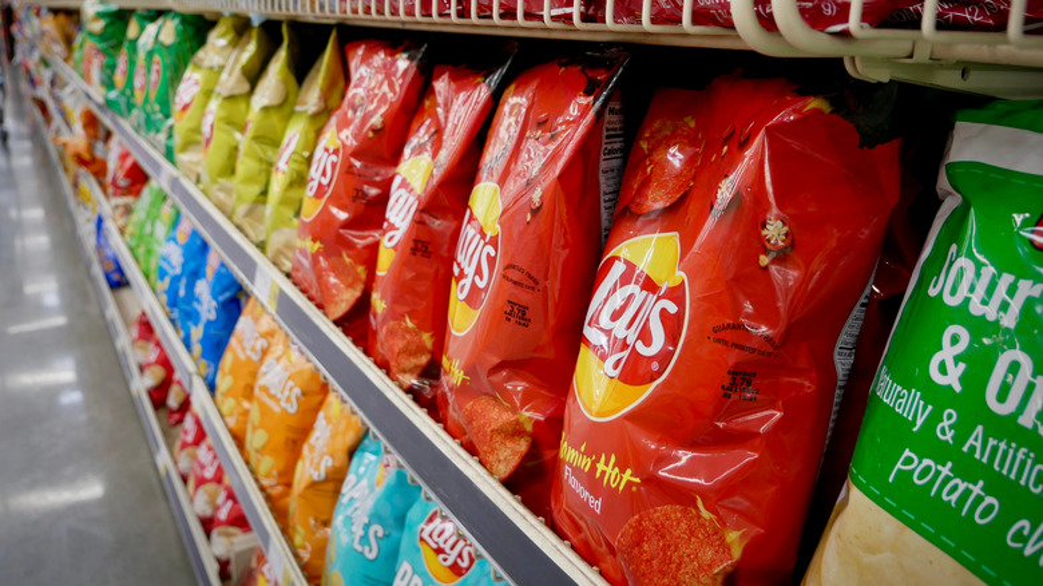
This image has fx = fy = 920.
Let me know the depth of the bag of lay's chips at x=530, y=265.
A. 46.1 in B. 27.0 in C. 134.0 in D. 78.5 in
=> B
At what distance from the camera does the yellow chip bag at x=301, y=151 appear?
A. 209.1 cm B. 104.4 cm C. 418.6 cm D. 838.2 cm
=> B
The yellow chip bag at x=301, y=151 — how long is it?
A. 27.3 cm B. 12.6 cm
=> A
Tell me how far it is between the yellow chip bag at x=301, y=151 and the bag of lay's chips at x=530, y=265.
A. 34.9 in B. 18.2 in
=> B
